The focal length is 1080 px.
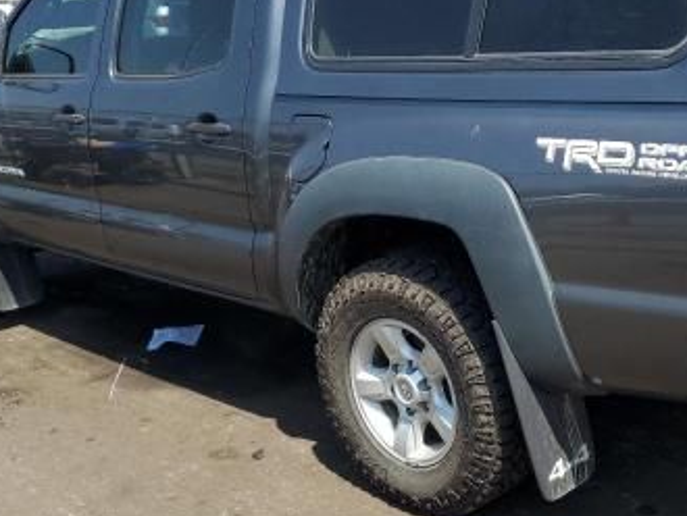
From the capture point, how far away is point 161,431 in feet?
14.7

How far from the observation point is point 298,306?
388 cm

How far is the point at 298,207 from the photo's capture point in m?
3.63

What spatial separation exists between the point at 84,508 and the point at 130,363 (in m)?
1.44

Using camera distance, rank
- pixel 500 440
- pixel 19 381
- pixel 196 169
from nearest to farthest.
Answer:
pixel 500 440
pixel 196 169
pixel 19 381

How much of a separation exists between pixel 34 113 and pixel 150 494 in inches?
76.5

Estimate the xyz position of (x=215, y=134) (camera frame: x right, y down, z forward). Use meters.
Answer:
(-0.46, -0.45, 3.98)

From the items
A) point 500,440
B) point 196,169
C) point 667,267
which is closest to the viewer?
point 667,267

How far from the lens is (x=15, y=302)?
5.91m

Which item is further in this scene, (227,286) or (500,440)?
(227,286)

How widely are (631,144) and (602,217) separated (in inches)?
8.2

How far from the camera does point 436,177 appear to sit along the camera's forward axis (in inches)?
124

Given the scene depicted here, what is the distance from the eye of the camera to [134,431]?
451 centimetres

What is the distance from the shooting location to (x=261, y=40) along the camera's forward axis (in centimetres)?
385

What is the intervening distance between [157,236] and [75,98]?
2.49 ft

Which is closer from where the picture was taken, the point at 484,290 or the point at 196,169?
the point at 484,290

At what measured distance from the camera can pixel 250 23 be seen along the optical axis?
389 centimetres

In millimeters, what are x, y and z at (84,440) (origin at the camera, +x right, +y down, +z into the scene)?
(-1027, 728, 4473)

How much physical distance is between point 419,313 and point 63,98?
7.35ft

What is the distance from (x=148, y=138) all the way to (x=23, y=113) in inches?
41.3

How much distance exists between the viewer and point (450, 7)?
328 cm

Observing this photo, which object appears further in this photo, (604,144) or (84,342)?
(84,342)

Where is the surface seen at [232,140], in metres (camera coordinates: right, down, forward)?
(-0.39, -0.42, 3.93)
